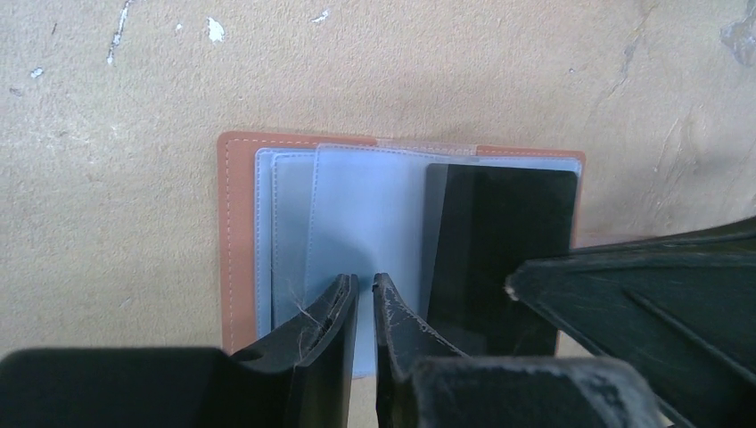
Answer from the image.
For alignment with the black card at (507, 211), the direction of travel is right.
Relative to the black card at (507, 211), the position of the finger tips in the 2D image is lower.
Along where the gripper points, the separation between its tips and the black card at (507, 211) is 2.8 cm.
